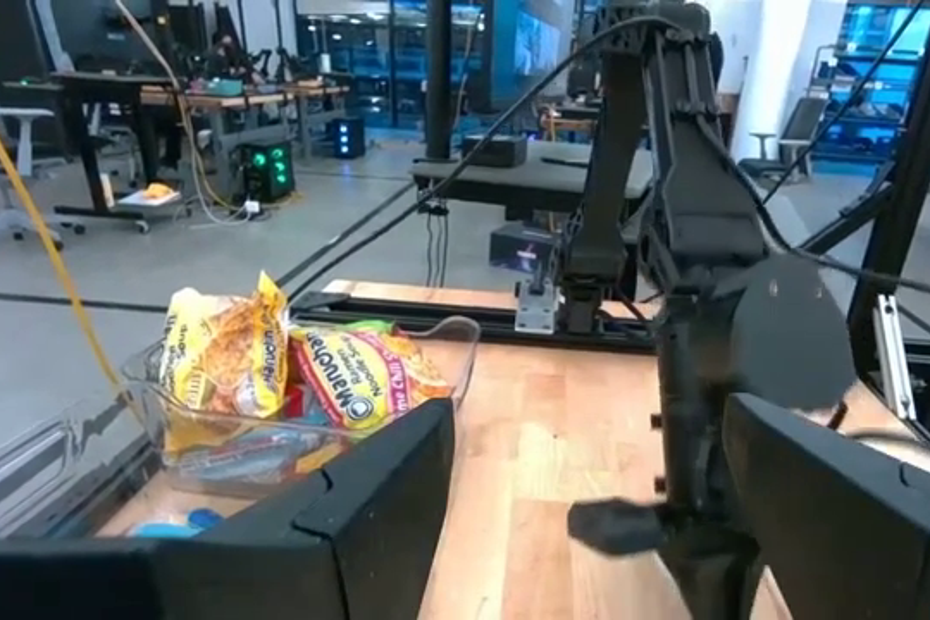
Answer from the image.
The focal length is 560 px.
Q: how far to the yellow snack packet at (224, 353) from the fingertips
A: Around 0.403 metres.
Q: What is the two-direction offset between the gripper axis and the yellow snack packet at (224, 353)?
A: 0.249 metres to the left, then 0.118 metres down.
